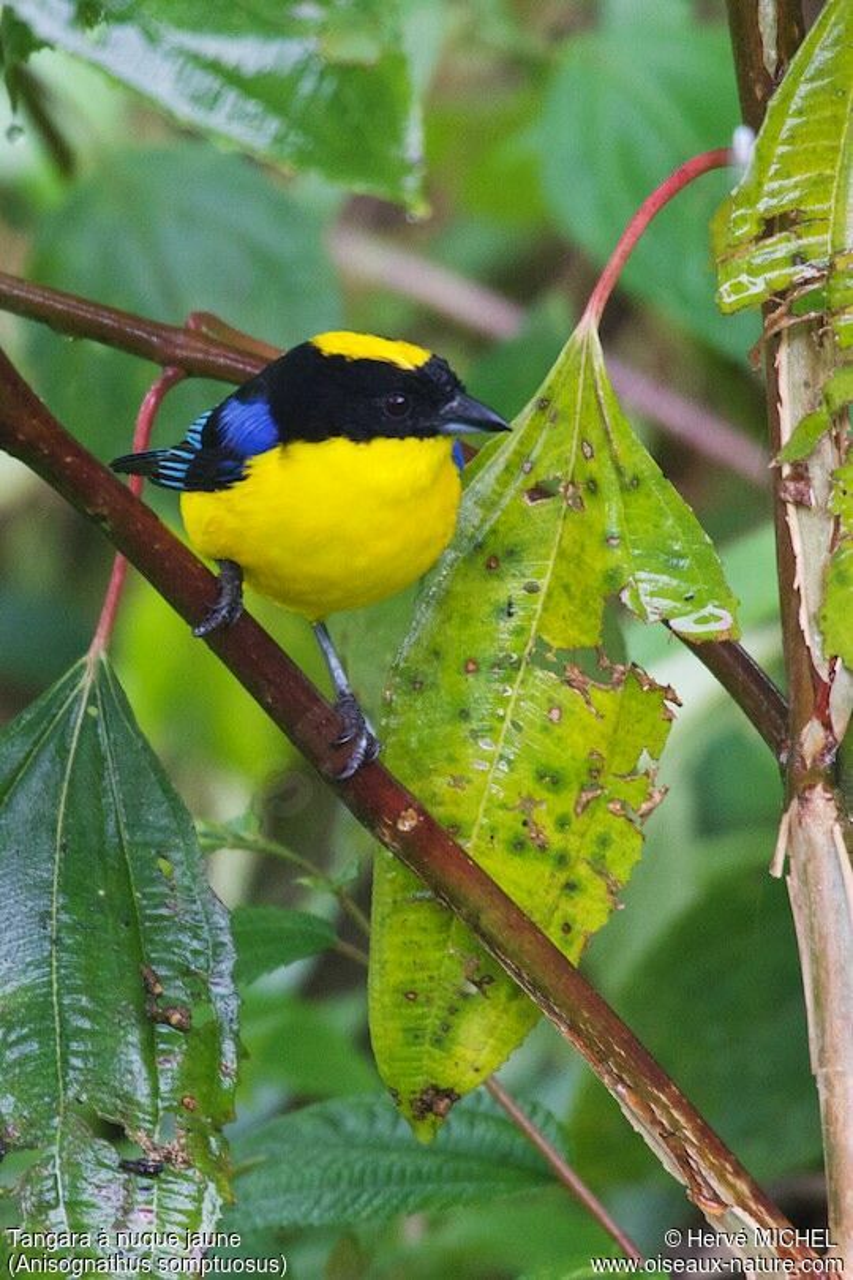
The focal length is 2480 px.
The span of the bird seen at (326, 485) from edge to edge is 6 cm.
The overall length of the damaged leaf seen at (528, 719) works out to 15 cm.
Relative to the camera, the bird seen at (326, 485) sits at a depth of 57 cm.
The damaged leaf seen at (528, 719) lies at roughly 47 cm from the camera.
